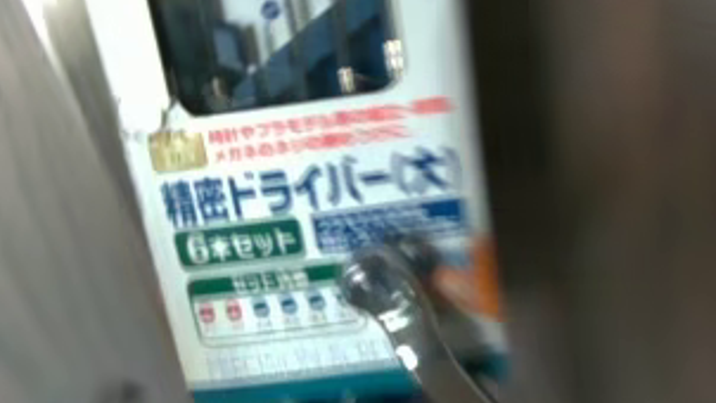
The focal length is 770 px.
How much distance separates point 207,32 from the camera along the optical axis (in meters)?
0.15

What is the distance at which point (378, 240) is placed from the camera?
163 mm

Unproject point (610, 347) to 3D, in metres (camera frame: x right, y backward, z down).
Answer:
(0.073, -0.216, 0.042)

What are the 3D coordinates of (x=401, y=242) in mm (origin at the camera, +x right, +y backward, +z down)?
(10, -163, 9)

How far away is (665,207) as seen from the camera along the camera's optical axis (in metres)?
0.20

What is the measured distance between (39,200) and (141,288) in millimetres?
37

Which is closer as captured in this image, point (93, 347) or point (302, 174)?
point (302, 174)

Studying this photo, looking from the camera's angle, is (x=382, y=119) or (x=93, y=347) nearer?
(x=382, y=119)

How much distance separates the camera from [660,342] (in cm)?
21.4

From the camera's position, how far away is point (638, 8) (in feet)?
0.61

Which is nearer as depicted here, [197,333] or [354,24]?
[354,24]

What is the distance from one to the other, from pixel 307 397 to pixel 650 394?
10.7 cm

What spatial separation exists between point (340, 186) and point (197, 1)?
0.05 m

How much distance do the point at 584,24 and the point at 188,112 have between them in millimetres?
98

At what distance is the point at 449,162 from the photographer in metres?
0.16

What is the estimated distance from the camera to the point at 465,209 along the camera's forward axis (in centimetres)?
16.0

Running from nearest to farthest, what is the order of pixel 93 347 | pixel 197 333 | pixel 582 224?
1. pixel 197 333
2. pixel 582 224
3. pixel 93 347

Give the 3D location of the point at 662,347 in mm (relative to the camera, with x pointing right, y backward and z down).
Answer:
(88, -215, 42)

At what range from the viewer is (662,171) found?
19.8 cm

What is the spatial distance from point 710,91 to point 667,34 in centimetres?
1.9

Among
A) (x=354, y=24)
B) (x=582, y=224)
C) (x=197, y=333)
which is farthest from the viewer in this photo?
(x=582, y=224)

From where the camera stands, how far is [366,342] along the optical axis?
0.17 m
